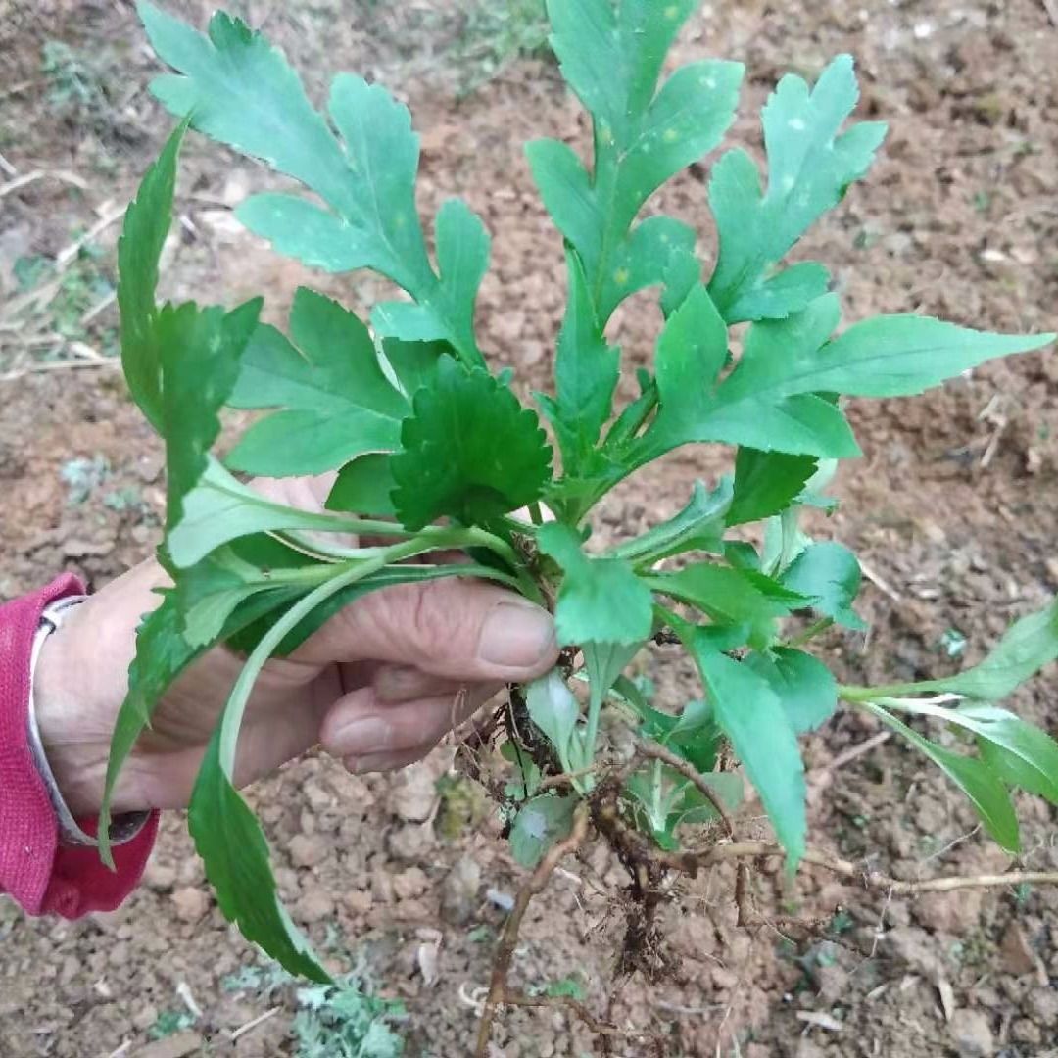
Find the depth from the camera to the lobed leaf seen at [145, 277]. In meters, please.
Somewhere near 0.455 m.
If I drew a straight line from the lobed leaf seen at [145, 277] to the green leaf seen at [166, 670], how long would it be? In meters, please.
Approximately 0.103 m.
